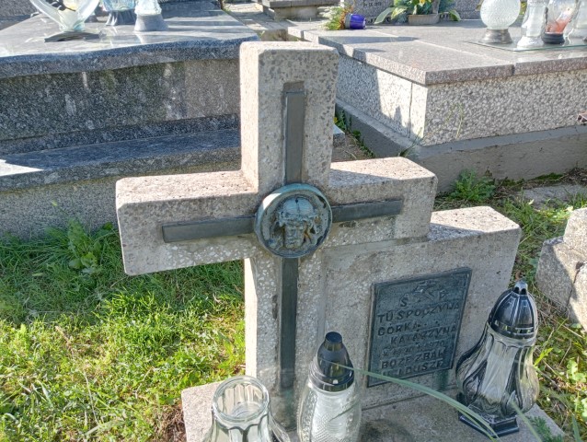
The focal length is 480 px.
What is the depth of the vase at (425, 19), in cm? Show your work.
Edges: (407, 20), (439, 18)
True size: about 21.3 cm
Size in the image = sqrt((439 - 407)^2 + (20 - 18)^2) = 32 px
Depth = focal length * true size / size in the image = 480 * 21.3 / 32 = 319.5 cm
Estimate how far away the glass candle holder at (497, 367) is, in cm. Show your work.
Edges: (528, 290), (458, 400)
True size: about 26.0 cm
Size in the image = sqrt((528 - 458)^2 + (400 - 290)^2) = 130 px
Depth = focal length * true size / size in the image = 480 * 26.0 / 130 = 96.0 cm
